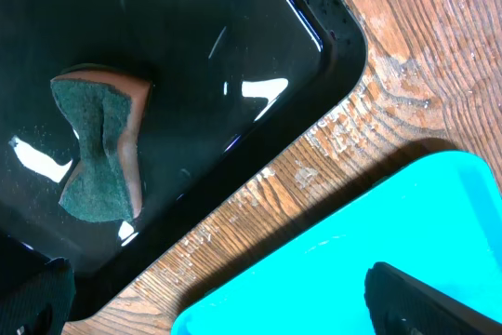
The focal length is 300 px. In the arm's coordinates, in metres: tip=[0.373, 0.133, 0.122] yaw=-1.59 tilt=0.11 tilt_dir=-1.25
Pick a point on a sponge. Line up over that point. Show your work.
Sponge: pixel (100, 97)
Going straight down, the gripper lands at: (200, 143)
Offset right in the image ≈ -0.054 m
Offset up in the image ≈ 0.038 m
Image right, in the arm's axes = (cos(yaw), sin(yaw)) = (cos(-1.59), sin(-1.59)) = (-0.019, -1.000)
Image up, in the arm's axes = (-sin(yaw), cos(yaw)) = (1.000, -0.019)
Move = offset right × image right + offset up × image up = -0.054 × (-0.019, -1.000) + 0.038 × (1.000, -0.019) = (0.039, 0.053) m
Goal = tip + move = (0.373, 0.133) + (0.039, 0.053) = (0.412, 0.186) m
Length of the move = √(0.039² + 0.053²) = 0.066 m
Lined up to begin with (within 0.02 m)? 0.066 ≥ 0.02, so no
